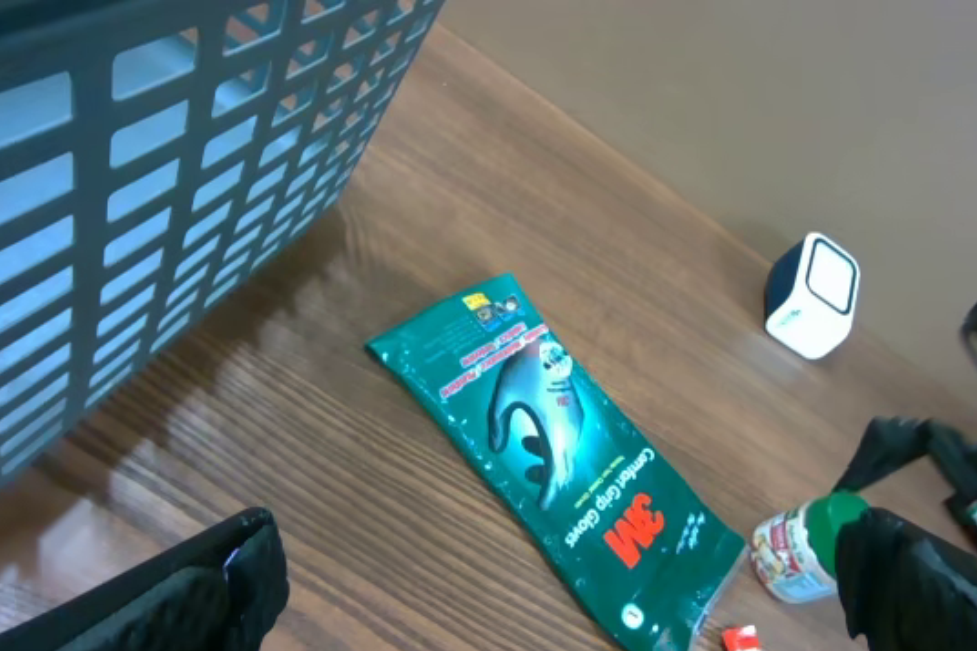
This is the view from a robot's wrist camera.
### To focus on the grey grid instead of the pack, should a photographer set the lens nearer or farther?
nearer

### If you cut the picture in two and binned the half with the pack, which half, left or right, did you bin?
right

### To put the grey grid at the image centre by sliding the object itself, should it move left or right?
right

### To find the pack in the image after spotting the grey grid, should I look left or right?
right

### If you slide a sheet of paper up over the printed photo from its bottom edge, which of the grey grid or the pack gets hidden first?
the pack

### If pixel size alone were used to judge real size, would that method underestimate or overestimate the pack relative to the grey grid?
underestimate

